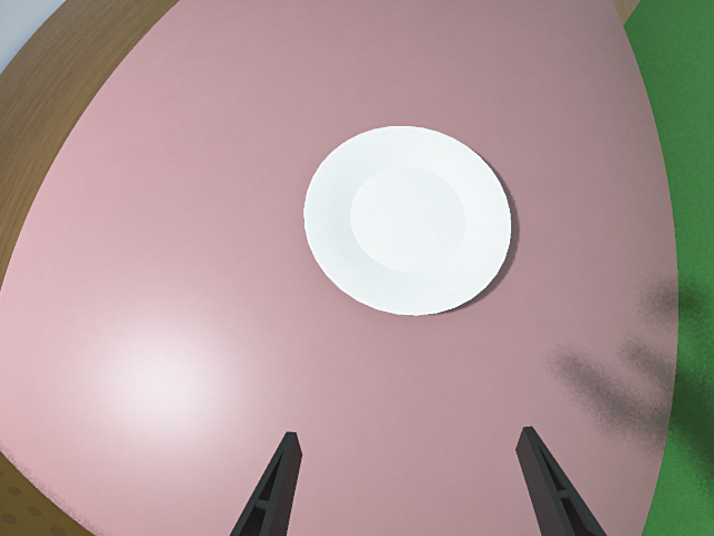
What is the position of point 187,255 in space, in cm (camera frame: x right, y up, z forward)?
(-19.7, 1.5, 37.3)

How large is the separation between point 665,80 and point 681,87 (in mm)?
73

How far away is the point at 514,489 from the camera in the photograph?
292 mm

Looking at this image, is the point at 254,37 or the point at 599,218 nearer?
the point at 599,218

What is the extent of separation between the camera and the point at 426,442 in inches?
12.31

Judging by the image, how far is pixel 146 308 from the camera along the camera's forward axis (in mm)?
355

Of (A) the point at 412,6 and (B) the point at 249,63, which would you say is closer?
(B) the point at 249,63

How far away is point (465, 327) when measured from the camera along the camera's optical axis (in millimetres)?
346

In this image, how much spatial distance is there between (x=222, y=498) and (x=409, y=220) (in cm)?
36.8

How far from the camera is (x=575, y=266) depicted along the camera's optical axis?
0.363 meters

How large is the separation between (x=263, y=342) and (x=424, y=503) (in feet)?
0.766

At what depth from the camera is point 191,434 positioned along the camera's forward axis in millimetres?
316

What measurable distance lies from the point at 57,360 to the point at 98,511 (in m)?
0.201

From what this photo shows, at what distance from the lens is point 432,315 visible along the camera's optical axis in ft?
1.149

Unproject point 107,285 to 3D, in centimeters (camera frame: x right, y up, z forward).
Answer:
(-31.6, -2.1, 36.4)

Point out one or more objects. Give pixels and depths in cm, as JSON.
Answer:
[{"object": "plate", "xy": [407, 220], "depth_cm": 37.6}]

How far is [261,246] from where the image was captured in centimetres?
37.4

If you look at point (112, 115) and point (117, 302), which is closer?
point (117, 302)
